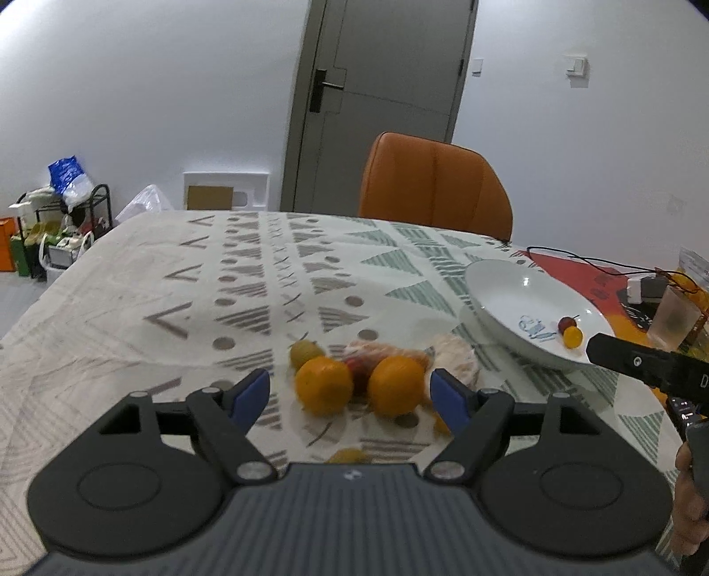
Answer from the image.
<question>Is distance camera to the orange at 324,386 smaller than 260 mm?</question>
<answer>Yes.</answer>
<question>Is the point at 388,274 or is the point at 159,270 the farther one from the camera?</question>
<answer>The point at 388,274.</answer>
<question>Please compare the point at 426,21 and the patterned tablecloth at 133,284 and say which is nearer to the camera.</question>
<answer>The patterned tablecloth at 133,284.</answer>
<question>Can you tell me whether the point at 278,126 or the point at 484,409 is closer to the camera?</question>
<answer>The point at 484,409.</answer>
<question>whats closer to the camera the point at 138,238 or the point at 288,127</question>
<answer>The point at 138,238.</answer>
